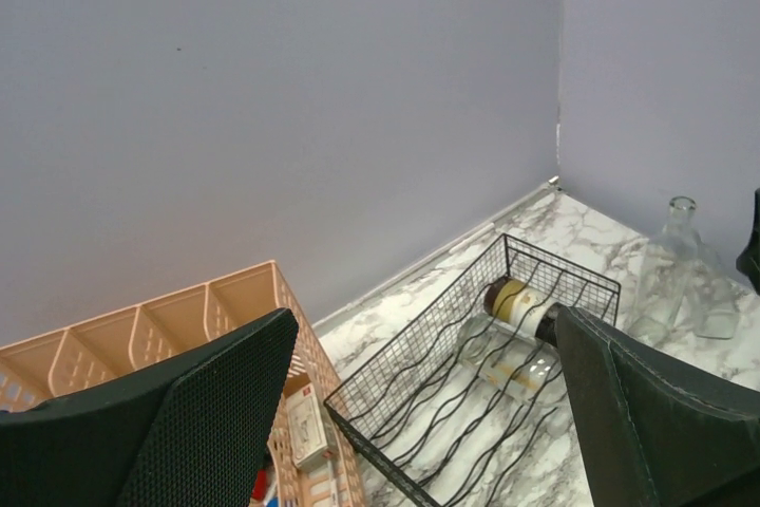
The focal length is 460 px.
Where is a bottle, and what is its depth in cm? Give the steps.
Location: (497, 351)
Edge pixels: (501, 390), (527, 336)
Size in the image = sqrt((527 - 501)**2 + (390 - 336)**2) = 60 px
Real size ~ 9.0 cm
Depth = focal length * real size / size in the image = 460 * 9.0 / 60 = 69.0 cm
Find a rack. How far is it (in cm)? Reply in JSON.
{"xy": [425, 419], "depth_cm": 67.2}
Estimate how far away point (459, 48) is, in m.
0.742
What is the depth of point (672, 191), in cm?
84.1
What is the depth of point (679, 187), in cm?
82.6
